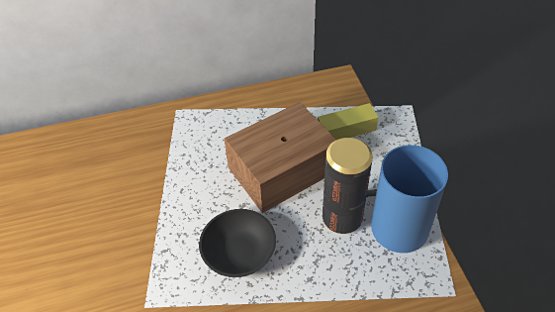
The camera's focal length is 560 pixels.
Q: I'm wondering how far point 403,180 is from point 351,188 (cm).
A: ~10.0 centimetres
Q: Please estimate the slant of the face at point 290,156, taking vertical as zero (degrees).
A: ~90°
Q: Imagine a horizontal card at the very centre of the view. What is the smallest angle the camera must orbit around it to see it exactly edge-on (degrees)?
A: ~51°
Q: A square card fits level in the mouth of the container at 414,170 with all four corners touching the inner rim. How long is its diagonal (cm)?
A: ~7.2 centimetres
